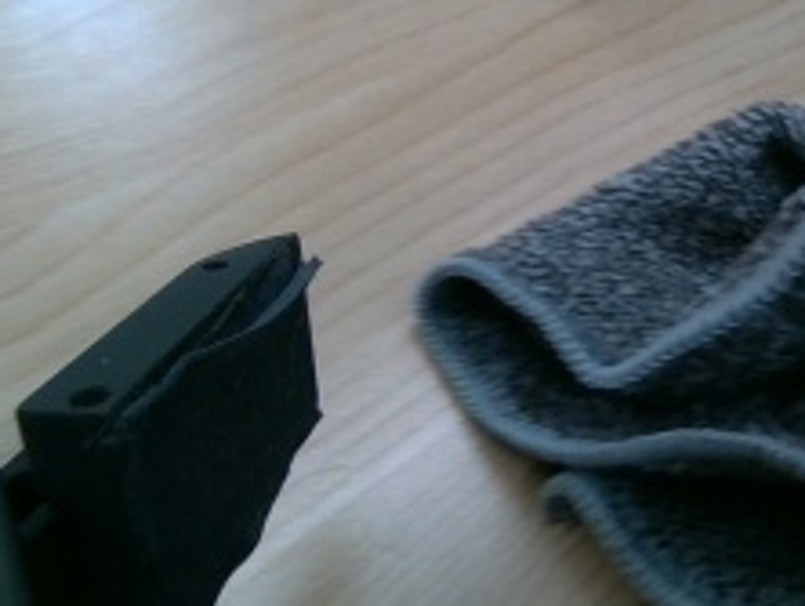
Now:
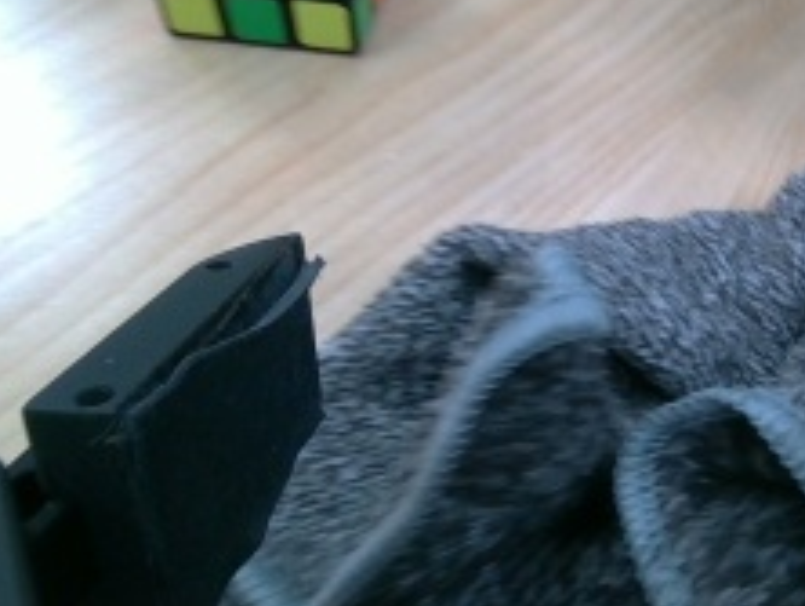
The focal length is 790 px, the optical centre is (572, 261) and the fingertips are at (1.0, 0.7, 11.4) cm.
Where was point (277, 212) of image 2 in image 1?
[590, 86]
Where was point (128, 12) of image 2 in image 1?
out of view
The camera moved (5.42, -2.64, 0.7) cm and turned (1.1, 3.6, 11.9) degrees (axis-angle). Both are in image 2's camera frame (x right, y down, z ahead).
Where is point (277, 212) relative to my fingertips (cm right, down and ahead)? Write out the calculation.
Match in image 1: (590, 86)
Lens distortion: small
Corrected for the turn = (590, 86) rotated by (-1.1, -3.6, -11.9) degrees = (506, 107)
Parallax in x = 506 - 277 = 229 px
Pixels from centre = 506 - 572 = -66 px
Depth = (focal length * move right - pixels from centre * move ahead) / parallax = (790 * 5.42 - (-66) * 0.7) / 229 = (4281.8 - (-46.2)) / 229 = 4328 / 229 = 18.9 cm
Right of the camera = (x - centre x) * depth / focal length = (277 - 572) * 18.9 / 790 = -7.1 cm
Down from the camera = (y - centre y) * depth / focal length = (212 - 261) * 18.9 / 790 = -1.2 cm
From the fingertips = (right, down, depth) - fingertips = (-7.1, -1.2, 18.9) - (1.0, 0.7, 11.4) = (-8.1, -1.9, 7.5) cm
If I closed now, would that point be between the fingertips? no
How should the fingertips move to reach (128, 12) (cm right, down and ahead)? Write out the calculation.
Match in image 1: out of view, so can't triangulate
Depth by eye ~ 23.1 cm
Right of the camera ~ -13.1 cm
Down from the camera ~ -7.4 cm
From the fingertips = (right, down, depth) - fingertips = (-13.1, -7.4, 23.1) - (1.0, 0.7, 11.4) = (-14.1, -8.1, 11.7) cm
If I closed now, would that point be between the fingertips? no
